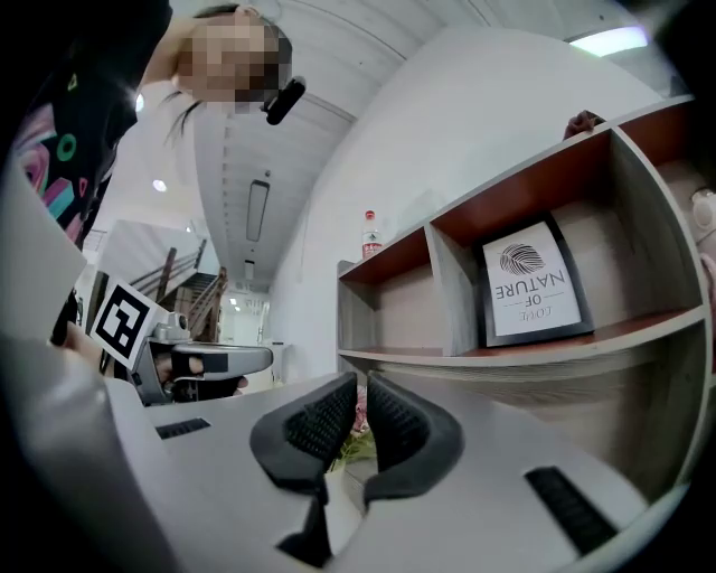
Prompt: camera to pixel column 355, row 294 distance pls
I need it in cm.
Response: 54.0

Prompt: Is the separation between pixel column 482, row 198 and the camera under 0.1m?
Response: Nope.

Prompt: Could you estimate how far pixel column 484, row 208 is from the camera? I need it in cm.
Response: 22.3

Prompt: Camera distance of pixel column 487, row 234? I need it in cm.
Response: 28.3

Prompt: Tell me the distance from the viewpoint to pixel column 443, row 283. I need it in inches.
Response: 9.5

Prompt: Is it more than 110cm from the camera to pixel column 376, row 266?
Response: Nope.

